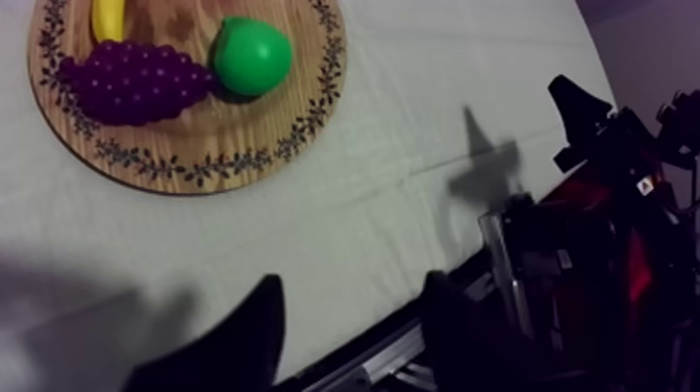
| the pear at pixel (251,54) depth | 13 in |
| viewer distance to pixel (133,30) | 12 in |
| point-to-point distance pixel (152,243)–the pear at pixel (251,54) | 7 in |
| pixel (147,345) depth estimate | 12 in |
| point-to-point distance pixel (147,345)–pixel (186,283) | 3 in |
